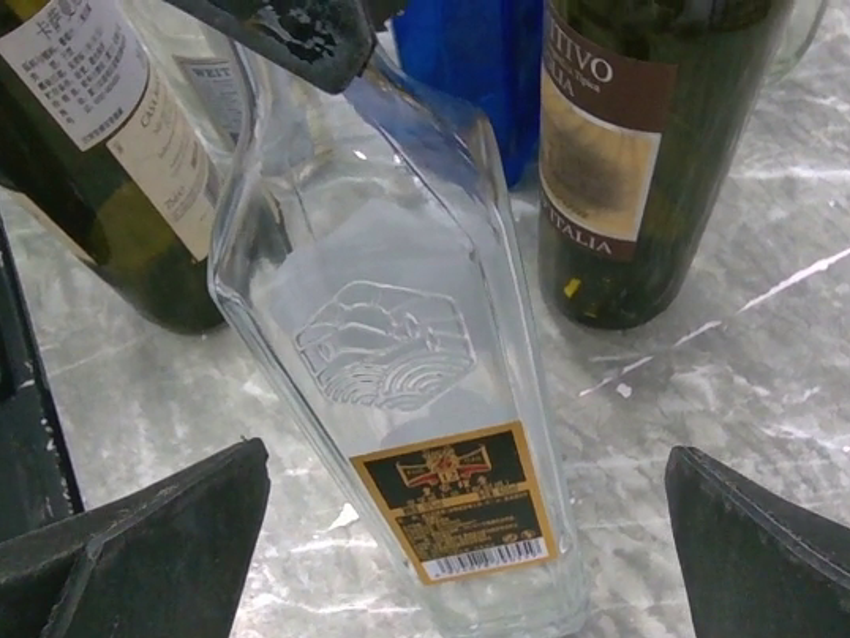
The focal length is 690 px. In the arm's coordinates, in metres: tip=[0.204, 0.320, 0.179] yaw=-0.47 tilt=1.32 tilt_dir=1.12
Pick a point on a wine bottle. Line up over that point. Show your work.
Wine bottle: at (651, 63)
Going straight down, the gripper lands at: (481, 523)
Error right in the image ~ 0.051 m
Error up in the image ~ 0.114 m
Image right, in the arm's axes = (cos(yaw), sin(yaw)) = (cos(-0.47), sin(-0.47)) = (0.892, -0.453)
Image up, in the arm's axes = (-sin(yaw), cos(yaw)) = (0.453, 0.892)
Move = error right * image right + error up * image up = 0.051 * (0.892, -0.453) + 0.114 * (0.453, 0.892) = (0.097, 0.079) m
Goal = tip + move = (0.204, 0.320) + (0.097, 0.079) = (0.301, 0.399) m
Distance to move = sqrt(0.097**2 + 0.079**2) = 0.125 m
Lined up already (within 0.02 m)? 0.125 >= 0.02, so no
